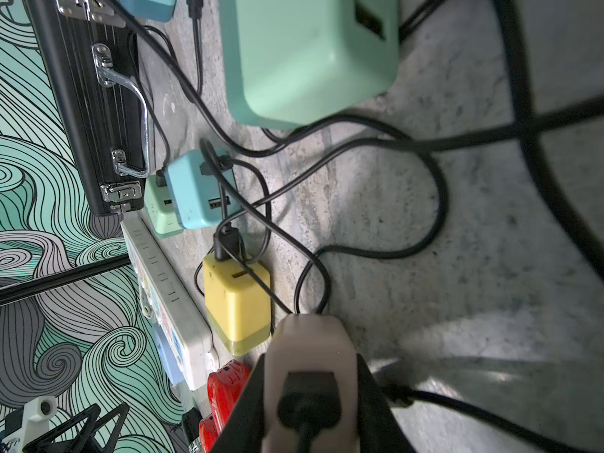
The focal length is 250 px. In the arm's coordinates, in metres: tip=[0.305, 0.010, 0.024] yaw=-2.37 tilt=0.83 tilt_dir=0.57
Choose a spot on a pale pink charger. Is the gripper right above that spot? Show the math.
Pale pink charger: at (307, 345)
Going straight down, the gripper lands at: (349, 335)
Offset right in the image ≈ 0.011 m, ignoring height (the point only appears left of the landing spot because of the viewpoint)
Offset up in the image ≈ 0.023 m, ignoring height (the point only appears below the landing spot because of the viewpoint)
Image right, in the arm's axes = (cos(yaw), sin(yaw)) = (cos(-2.37), sin(-2.37)) = (-0.717, -0.697)
Image up, in the arm's axes = (-sin(yaw), cos(yaw)) = (0.697, -0.717)
Move = offset right × image right + offset up × image up = 0.011 × (-0.717, -0.697) + 0.023 × (0.697, -0.717) = (0.008, -0.024) m
Target = tip + move = (0.305, 0.010) + (0.008, -0.024) = (0.313, -0.014) m
Length of the move = √(0.008² + (-0.024)²) = 0.025 m
Lined up (within 0.02 m)? 0.025 ≥ 0.02, so no
